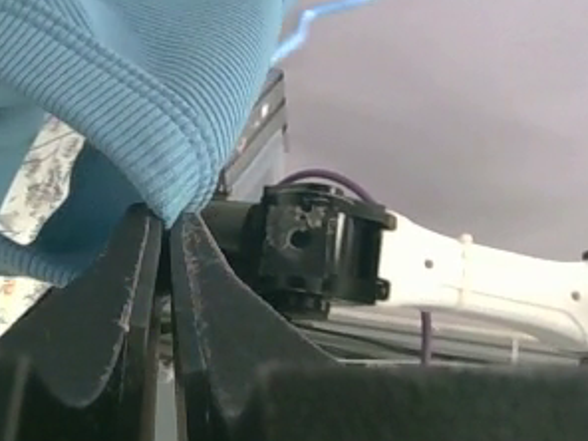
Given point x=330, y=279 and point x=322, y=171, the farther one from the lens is point x=322, y=171.
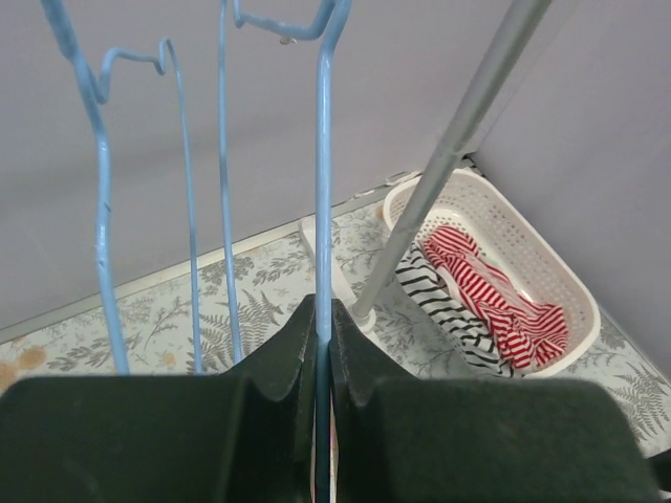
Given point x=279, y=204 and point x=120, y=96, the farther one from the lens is point x=279, y=204.
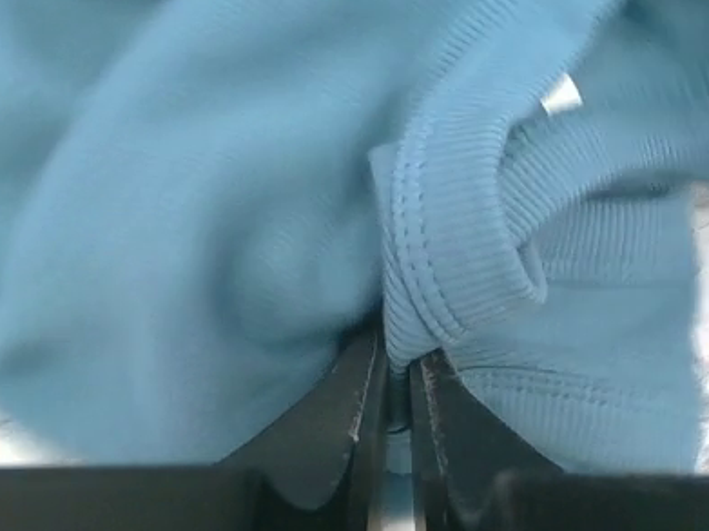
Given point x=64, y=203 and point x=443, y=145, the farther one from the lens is point x=64, y=203.
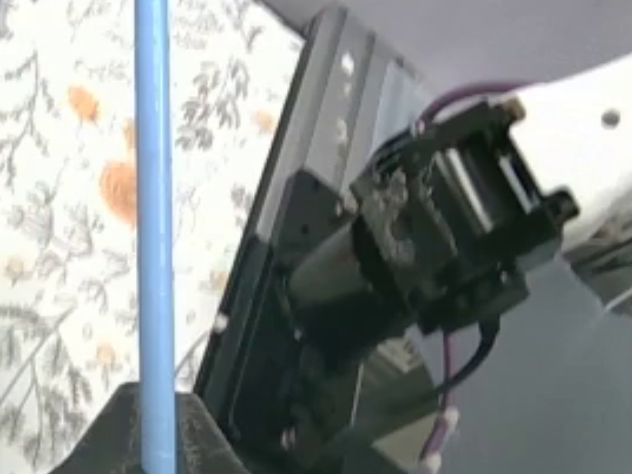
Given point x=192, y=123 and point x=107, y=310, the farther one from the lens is point x=192, y=123.
